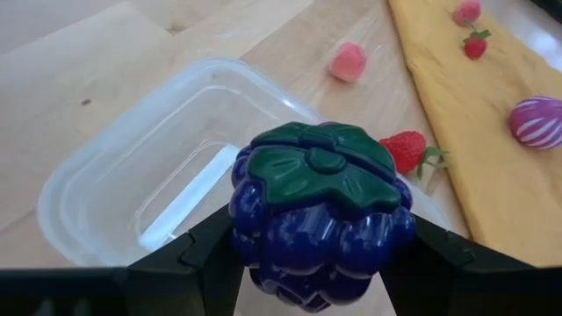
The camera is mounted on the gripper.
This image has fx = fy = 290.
Along the tool's pointing axis, how far past the tip is the striped magenta ball near (536, 122)? Answer: ~17.3 centimeters
If the hand keeps moving straight where it points, how far until the fingertips are level with the strawberry near (408, 151)? Answer: ~10.6 centimeters
How far left or right should I steer the arm to line up with the strawberry near (408, 151)? Answer: Right: 8.4 centimeters
tool tip to the purple blackberry near (318, 215), distance please Answer: ~4.3 centimeters
The striped magenta ball near (536, 122), left of the hand or right of it? Answer: Right
